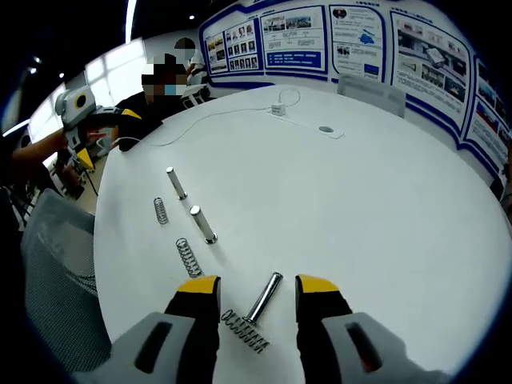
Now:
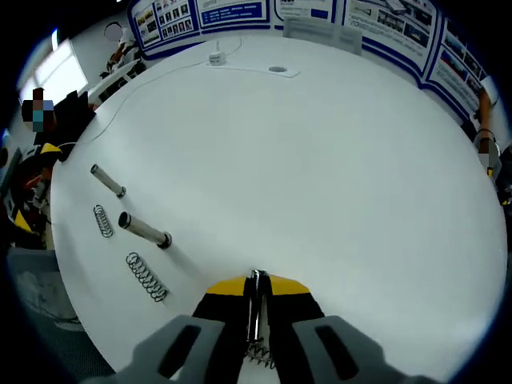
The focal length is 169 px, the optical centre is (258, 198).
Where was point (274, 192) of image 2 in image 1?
[301, 226]
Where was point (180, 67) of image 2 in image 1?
[245, 108]
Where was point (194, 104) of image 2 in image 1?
[255, 147]
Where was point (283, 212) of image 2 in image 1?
[304, 240]
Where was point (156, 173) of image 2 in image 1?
[216, 191]
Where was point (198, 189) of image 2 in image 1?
[247, 211]
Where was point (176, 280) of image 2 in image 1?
[211, 267]
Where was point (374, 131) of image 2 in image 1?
[393, 192]
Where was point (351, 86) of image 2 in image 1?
[385, 151]
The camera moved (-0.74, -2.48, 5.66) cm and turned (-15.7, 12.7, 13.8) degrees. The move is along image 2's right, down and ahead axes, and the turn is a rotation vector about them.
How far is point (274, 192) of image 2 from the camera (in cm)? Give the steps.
In image 1: (301, 226)
Lens distortion: small
With the camera's turn undone = (301, 226) rotated by (15.7, -12.7, -13.8) degrees = (262, 173)
Parallax in y = 173 - 192 = -19 px
Pixels from centre = 173 - 198 = -25 px
Depth = (focal length * move down - pixels from centre * move ahead) / parallax = (169 * (-2.48) - (-25) * 5.66) / (-19) = (-419.12 - (-141.5)) / (-19) = -277.62 / (-19) = 14.6 cm
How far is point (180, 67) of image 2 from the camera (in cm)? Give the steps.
In image 1: (245, 108)
Lens distortion: too large to triangulate
Depth ~ 37.6 cm
